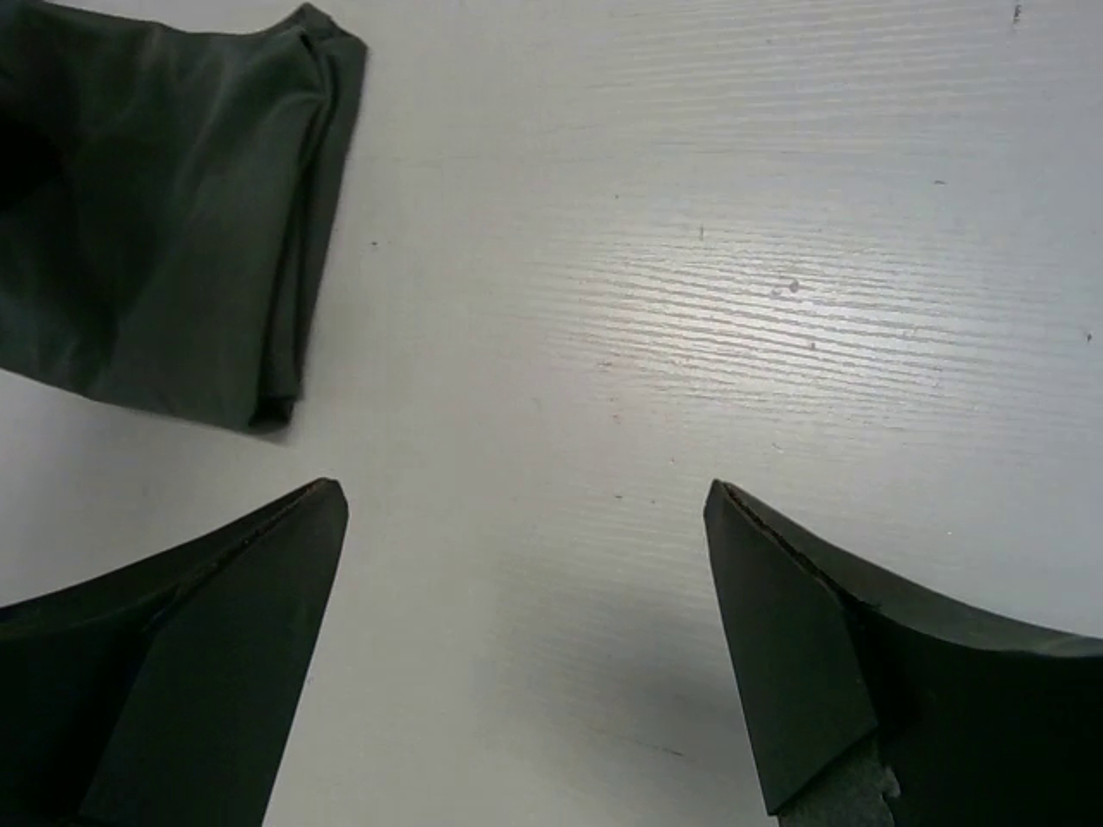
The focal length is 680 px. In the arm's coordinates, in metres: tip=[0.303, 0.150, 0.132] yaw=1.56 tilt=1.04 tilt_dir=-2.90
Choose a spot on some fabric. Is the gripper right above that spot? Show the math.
Fabric: at (174, 162)
Spot straight below the gripper: (655, 496)
Offset right in the picture ≈ -0.247 m
Offset up in the picture ≈ 0.168 m
Picture right, in the arm's axes = (cos(yaw), sin(yaw)) = (cos(1.56), sin(1.56)) = (0.011, 1.000)
Picture up, in the arm's axes = (-sin(yaw), cos(yaw)) = (-1.000, 0.011)
Move = offset right × picture right + offset up × picture up = -0.247 × (0.011, 1.000) + 0.168 × (-1.000, 0.011) = (-0.171, -0.245) m
New position = tip + move = (0.303, 0.150) + (-0.171, -0.245) = (0.132, -0.095) m
Length of the move = √((-0.171)² + (-0.245)²) = 0.299 m
Lined up (within 0.02 m)? 0.299 ≥ 0.02, so no
